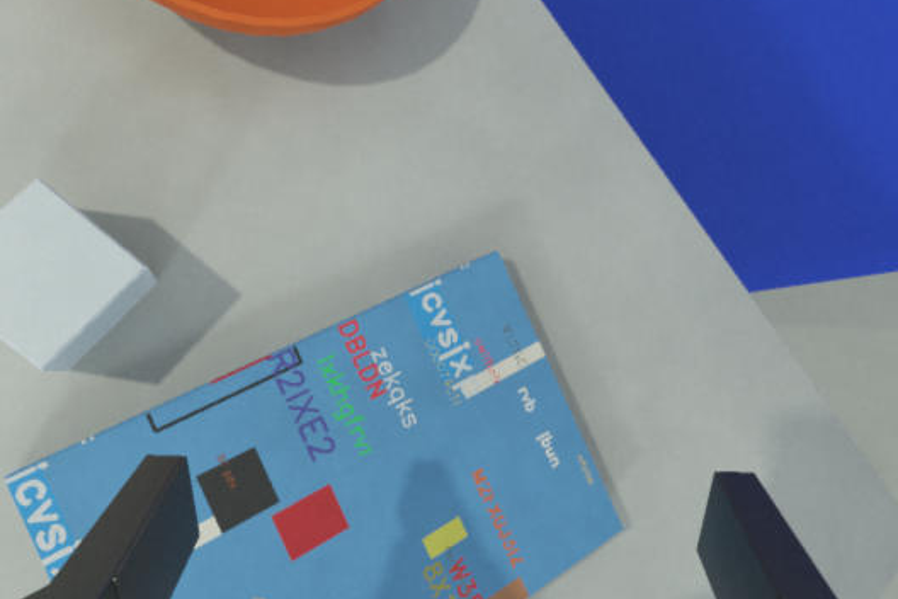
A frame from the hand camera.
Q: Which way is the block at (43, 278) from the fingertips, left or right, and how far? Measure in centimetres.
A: 12.4 to the left
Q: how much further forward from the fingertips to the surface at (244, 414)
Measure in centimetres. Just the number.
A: 8.8
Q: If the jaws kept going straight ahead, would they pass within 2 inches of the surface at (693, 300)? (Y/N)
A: N
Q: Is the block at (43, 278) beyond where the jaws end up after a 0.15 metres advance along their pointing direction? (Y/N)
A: N
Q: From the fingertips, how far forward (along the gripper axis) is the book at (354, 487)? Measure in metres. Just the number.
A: 0.085
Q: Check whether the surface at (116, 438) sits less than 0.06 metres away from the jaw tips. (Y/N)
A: N
